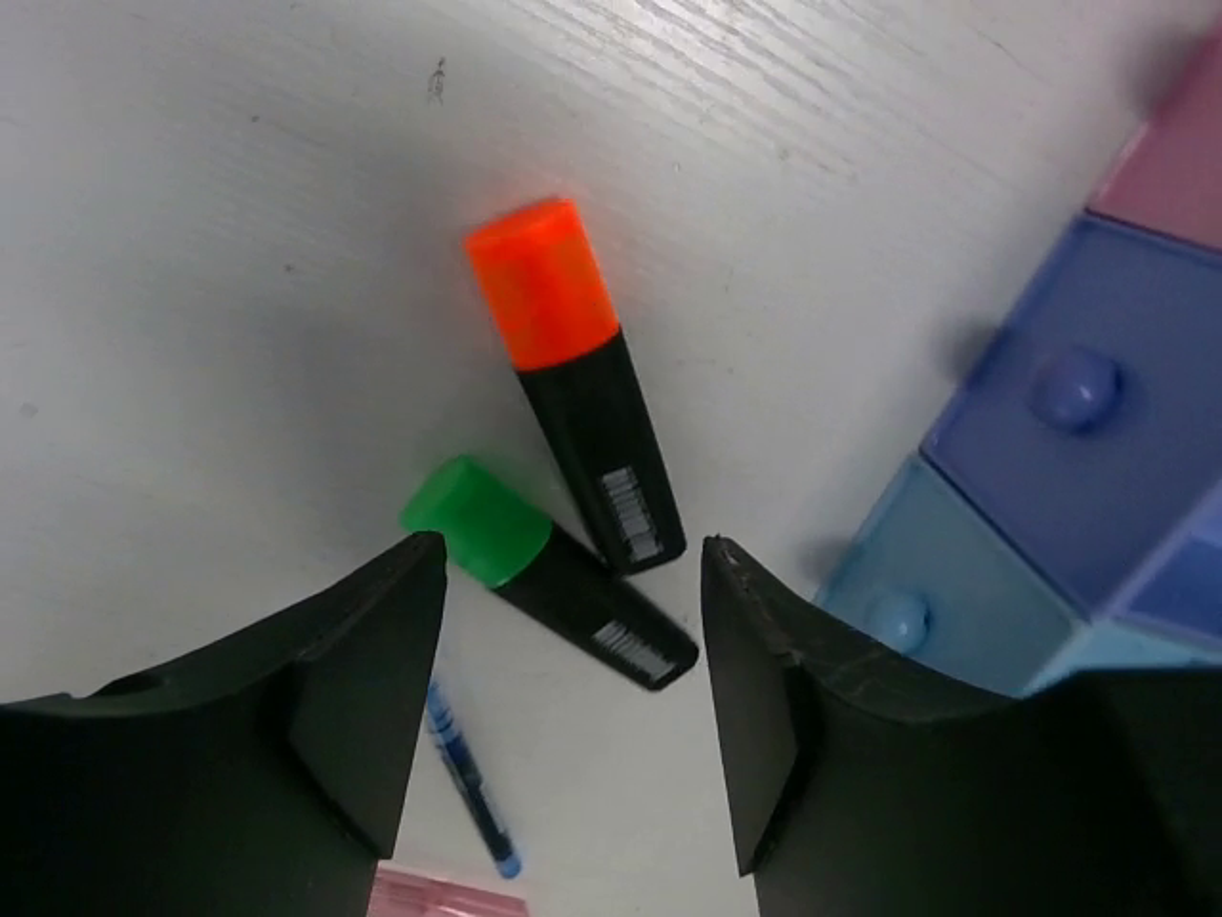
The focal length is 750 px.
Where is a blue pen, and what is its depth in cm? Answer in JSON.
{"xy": [443, 730], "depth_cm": 24.7}
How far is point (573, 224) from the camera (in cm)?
16.4
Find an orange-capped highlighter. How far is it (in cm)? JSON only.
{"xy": [537, 268], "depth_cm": 16.4}
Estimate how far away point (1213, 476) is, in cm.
14.4
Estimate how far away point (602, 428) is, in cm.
18.7
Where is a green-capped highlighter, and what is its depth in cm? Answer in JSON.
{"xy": [499, 535], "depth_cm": 19.9}
